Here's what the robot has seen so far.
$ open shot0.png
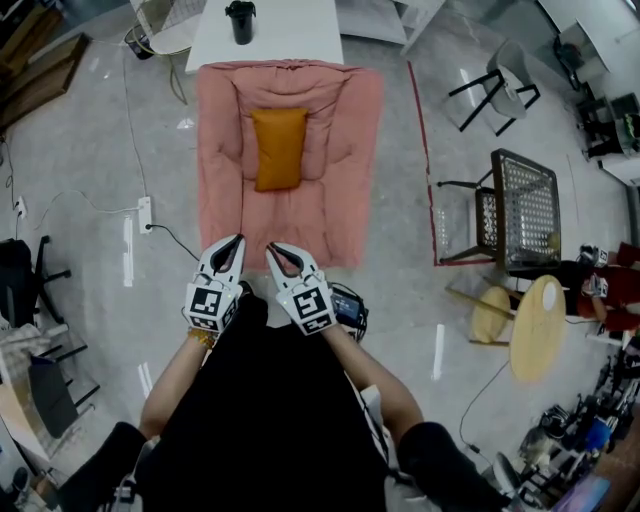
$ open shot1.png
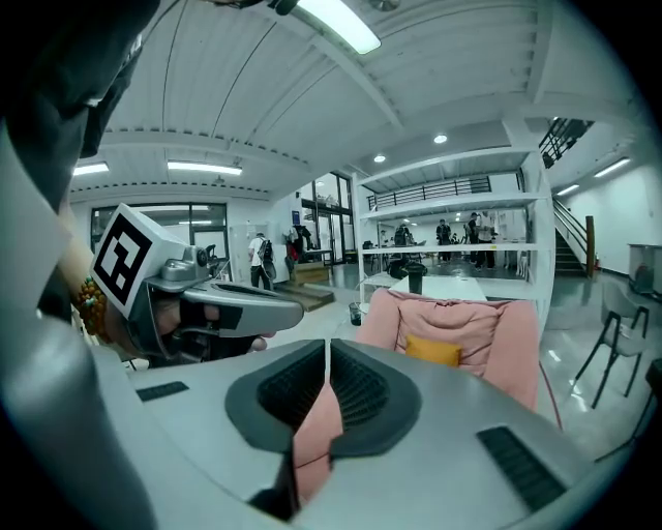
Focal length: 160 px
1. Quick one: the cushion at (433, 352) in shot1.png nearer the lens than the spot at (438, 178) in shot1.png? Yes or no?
yes
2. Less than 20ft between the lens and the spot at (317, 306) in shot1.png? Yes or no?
yes
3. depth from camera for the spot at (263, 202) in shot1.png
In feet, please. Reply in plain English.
That's 14.2ft.
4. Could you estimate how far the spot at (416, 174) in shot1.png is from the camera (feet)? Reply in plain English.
Estimated at 5.0ft.
